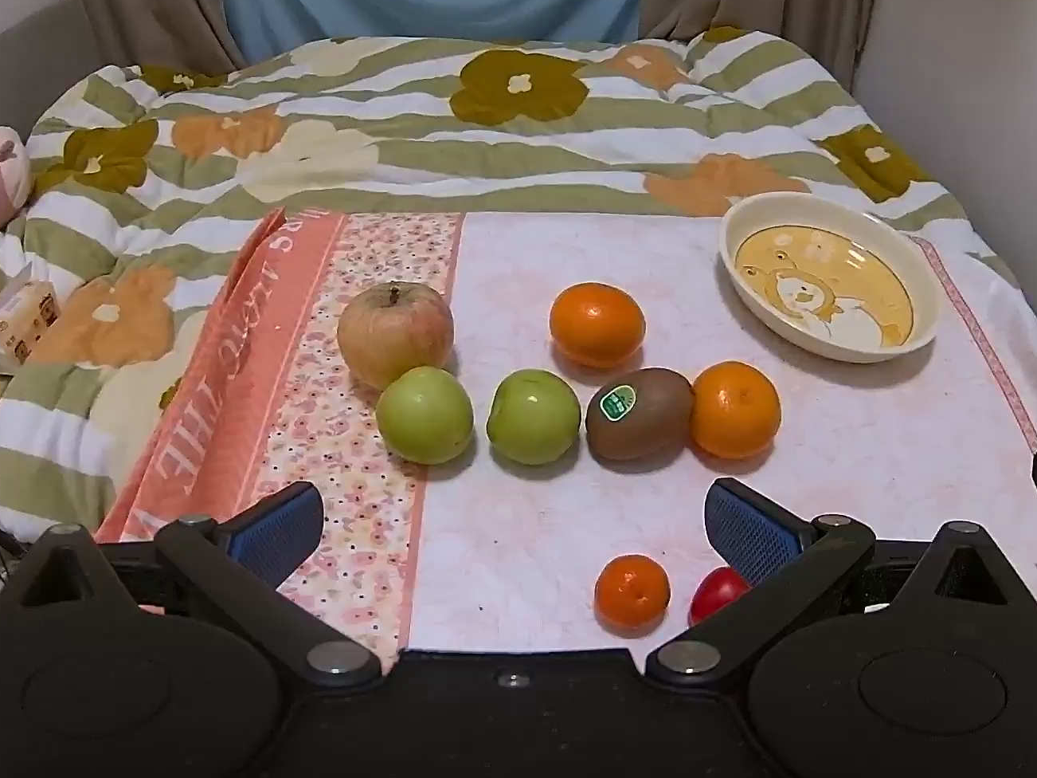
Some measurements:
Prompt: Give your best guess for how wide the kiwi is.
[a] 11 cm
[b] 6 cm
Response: b

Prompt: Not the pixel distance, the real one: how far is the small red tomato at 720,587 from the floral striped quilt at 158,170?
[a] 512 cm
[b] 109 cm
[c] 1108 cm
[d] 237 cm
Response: b

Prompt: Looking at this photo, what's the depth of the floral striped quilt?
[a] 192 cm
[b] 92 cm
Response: b

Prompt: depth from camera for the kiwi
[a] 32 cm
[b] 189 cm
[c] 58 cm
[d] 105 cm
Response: a

